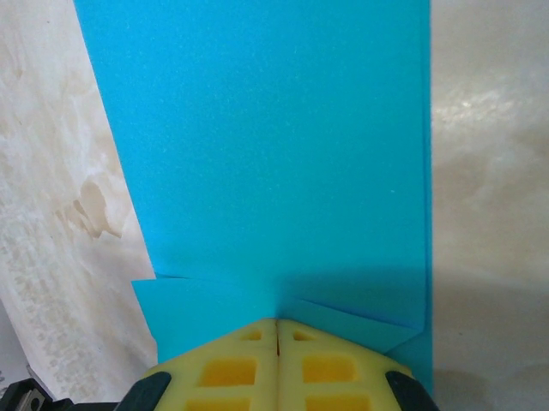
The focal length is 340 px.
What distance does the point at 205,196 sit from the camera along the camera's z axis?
0.10 metres

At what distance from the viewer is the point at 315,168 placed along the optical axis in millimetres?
69

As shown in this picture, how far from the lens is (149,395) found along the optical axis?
0.188 feet

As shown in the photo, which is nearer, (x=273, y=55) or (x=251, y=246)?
(x=273, y=55)

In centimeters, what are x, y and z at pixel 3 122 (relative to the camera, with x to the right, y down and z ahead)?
(-16.9, -5.4, 20.8)

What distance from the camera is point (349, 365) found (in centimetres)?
6.9

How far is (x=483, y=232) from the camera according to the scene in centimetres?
5.3

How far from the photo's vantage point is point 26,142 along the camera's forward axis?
0.622 feet

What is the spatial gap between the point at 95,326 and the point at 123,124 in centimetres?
16.5

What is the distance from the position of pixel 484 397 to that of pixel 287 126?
0.209ft

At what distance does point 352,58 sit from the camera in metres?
0.06

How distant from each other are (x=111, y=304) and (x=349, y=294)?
0.15m

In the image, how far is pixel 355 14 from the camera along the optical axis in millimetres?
54

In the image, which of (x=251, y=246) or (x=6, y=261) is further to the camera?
(x=6, y=261)

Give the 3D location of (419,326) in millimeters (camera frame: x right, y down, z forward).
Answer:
(28, 23, 65)

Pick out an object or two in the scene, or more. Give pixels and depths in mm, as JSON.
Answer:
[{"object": "sheet", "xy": [274, 154], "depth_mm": 74}]

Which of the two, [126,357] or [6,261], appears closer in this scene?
[126,357]

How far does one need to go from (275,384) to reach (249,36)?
6.8cm
